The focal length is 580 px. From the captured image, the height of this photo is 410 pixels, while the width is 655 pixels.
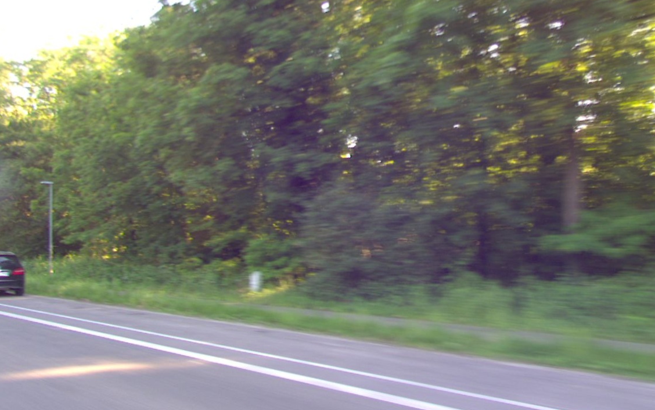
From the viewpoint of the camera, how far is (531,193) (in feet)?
51.8

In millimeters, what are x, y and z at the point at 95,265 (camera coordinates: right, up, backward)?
(-11815, -3048, -30961)

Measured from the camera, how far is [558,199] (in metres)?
16.4

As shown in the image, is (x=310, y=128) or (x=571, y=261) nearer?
(x=571, y=261)

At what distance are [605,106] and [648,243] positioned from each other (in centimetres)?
318

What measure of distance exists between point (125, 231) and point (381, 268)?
2103 centimetres

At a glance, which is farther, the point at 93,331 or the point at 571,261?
the point at 571,261

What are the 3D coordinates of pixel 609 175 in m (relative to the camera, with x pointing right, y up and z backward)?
(8.14, 0.85, -16.04)

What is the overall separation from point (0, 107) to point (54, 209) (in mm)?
21377

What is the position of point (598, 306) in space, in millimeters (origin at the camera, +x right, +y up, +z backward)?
(5853, -2114, -11914)

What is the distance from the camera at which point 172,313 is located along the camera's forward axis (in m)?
15.4

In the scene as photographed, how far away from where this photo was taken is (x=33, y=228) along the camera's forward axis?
38.2m

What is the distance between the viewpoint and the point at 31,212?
40960 millimetres

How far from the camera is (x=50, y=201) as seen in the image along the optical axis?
3377 centimetres

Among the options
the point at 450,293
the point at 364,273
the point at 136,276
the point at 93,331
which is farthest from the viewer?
the point at 136,276

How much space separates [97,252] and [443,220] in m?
24.2

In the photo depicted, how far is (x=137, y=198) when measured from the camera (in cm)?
2557

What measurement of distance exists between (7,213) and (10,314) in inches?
1095

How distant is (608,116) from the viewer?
13.5 metres

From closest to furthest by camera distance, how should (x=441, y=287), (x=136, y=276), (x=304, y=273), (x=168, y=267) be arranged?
1. (x=441, y=287)
2. (x=304, y=273)
3. (x=168, y=267)
4. (x=136, y=276)

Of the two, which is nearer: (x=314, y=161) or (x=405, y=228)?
(x=405, y=228)

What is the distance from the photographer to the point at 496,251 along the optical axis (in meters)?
18.4

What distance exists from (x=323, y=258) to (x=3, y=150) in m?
31.3
